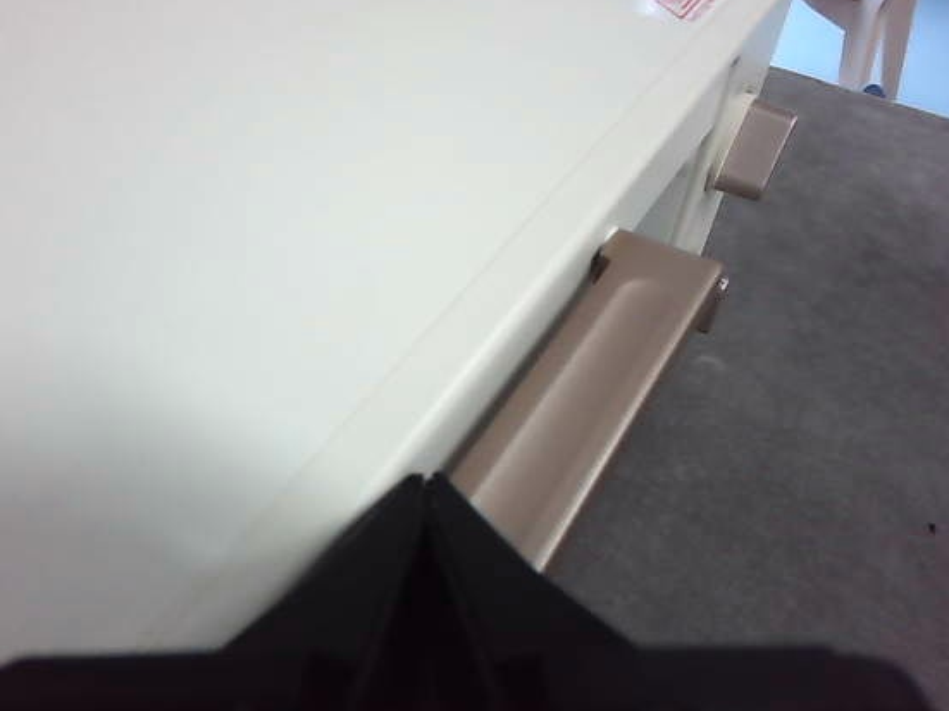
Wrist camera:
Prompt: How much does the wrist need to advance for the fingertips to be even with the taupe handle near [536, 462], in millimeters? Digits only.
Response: 22

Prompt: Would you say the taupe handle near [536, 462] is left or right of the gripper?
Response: right

